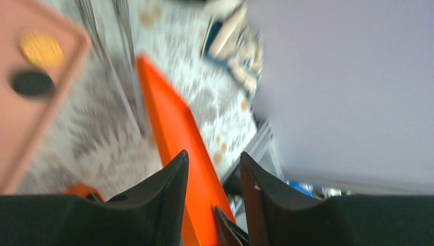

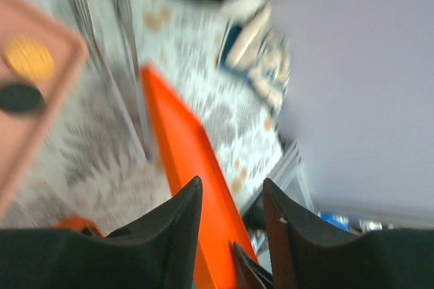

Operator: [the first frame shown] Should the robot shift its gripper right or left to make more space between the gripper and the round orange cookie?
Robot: Right
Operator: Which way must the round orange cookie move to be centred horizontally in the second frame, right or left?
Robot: Right
